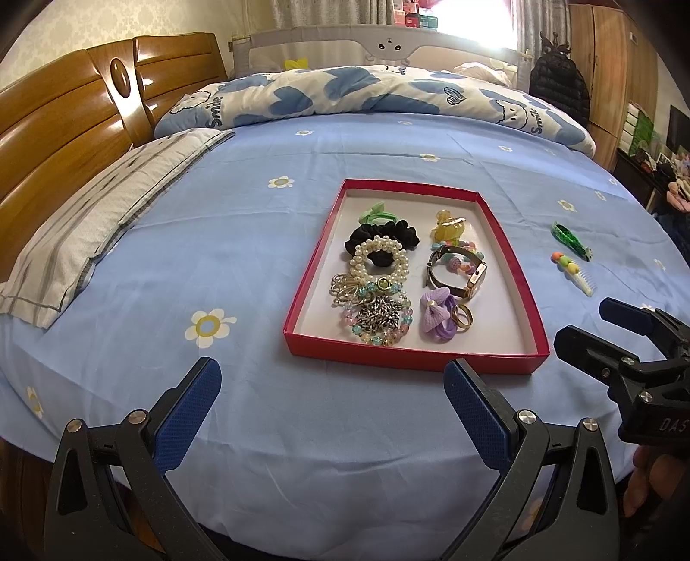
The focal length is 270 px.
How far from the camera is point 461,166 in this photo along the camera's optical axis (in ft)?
1.545

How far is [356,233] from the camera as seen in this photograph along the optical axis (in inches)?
11.20

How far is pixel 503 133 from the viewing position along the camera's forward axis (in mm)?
710

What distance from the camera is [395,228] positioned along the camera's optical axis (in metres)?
0.294

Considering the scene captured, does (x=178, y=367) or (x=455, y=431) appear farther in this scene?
(x=178, y=367)

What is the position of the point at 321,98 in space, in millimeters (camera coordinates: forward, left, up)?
(748, 40, 631)

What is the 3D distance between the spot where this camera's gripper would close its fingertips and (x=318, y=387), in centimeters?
6.5

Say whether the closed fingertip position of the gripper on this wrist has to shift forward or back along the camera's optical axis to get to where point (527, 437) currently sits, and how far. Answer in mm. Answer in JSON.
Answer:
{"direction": "back", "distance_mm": 79}

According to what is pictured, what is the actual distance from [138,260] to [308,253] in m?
0.254

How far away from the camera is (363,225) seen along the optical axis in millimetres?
295

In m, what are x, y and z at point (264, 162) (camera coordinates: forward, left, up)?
(0.513, 0.147, 0.260)

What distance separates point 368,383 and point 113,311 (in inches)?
11.72

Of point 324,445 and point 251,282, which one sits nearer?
point 324,445

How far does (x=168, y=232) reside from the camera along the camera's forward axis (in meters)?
0.351

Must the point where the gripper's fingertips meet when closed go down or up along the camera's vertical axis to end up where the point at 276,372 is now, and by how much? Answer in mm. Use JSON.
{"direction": "down", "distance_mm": 32}

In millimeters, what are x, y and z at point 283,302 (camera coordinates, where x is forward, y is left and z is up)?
(243, 46, -17)

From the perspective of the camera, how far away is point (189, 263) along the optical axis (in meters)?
0.294

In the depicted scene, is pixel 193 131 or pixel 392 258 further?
pixel 193 131

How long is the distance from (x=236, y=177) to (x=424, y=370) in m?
0.470

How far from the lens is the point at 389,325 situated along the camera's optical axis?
0.710 ft

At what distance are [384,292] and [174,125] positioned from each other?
36.36 inches

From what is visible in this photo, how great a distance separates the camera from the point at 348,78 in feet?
2.413

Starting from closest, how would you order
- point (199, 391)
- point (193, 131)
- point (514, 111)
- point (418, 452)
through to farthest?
point (199, 391) → point (418, 452) → point (193, 131) → point (514, 111)

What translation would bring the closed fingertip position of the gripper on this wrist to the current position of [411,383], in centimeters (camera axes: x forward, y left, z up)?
(4.8, -5.7, -3.7)

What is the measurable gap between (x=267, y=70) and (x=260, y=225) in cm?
159.7

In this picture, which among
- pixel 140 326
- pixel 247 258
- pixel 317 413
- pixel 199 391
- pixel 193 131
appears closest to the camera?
pixel 199 391

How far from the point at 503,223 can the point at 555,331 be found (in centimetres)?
19.8
